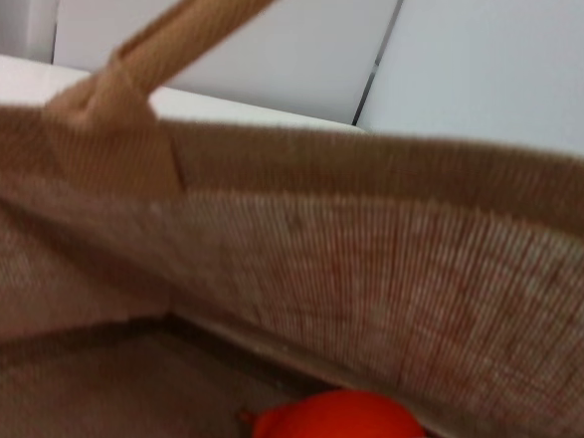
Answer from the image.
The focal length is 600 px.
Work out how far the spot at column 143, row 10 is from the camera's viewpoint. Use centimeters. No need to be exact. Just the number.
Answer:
68
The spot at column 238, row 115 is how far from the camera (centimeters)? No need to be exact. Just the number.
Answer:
71
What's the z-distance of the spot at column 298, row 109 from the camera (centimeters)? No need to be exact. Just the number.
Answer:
79
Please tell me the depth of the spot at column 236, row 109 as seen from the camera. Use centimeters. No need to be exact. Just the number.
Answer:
73
